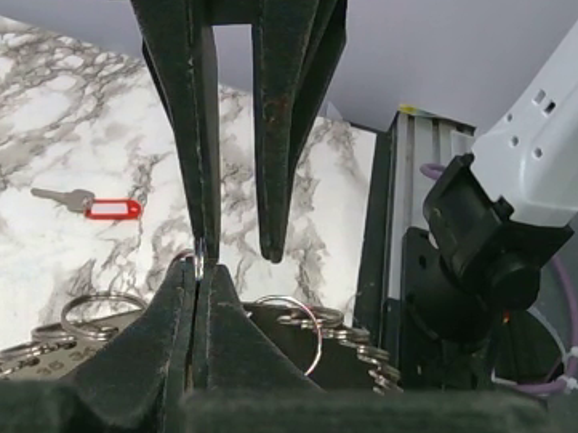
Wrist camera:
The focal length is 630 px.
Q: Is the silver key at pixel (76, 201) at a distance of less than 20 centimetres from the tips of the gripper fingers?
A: No
